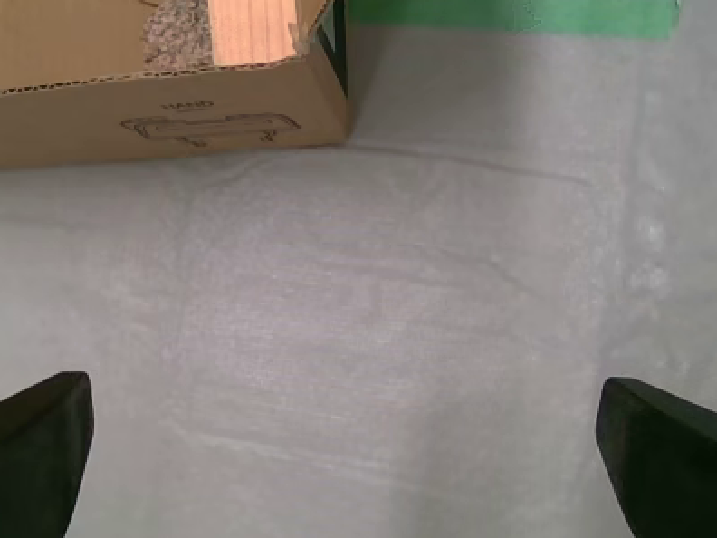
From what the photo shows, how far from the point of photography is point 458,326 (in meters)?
0.303

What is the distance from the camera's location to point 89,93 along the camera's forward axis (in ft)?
0.769

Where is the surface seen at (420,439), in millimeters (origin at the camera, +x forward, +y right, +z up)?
(299, 26, -72)

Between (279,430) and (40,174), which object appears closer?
(279,430)

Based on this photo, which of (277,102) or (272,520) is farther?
(272,520)

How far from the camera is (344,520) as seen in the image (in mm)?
299

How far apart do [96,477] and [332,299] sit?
0.450 ft

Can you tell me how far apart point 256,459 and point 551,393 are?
128 mm

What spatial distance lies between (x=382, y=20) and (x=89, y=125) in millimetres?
140

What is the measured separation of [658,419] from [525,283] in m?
0.208

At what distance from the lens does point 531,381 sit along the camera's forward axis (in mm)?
297

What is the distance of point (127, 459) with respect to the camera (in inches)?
12.34

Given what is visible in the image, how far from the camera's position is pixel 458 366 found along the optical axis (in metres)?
0.301

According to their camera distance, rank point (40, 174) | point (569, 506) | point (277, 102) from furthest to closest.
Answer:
point (40, 174)
point (569, 506)
point (277, 102)

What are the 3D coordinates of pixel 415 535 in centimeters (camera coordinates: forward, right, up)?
(29.4, 2.3, -11.1)

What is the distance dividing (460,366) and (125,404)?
153mm

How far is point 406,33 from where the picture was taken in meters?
0.321

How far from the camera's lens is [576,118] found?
1.008 feet

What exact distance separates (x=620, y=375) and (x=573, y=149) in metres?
0.095

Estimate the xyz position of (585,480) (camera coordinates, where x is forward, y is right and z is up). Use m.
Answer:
(0.289, 0.090, -0.085)

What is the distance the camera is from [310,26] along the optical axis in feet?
0.663

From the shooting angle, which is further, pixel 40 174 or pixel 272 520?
pixel 40 174

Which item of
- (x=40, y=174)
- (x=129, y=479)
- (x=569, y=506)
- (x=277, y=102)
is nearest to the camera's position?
(x=277, y=102)
